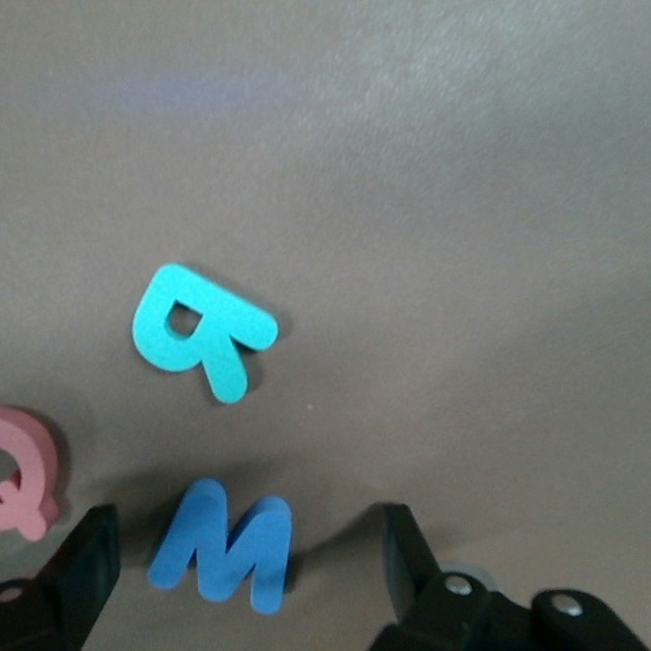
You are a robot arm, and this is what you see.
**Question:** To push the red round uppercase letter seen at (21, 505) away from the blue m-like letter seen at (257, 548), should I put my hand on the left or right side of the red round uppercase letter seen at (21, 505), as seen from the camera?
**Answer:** Right.

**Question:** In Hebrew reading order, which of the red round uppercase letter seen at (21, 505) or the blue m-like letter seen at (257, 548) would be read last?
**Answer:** The red round uppercase letter.

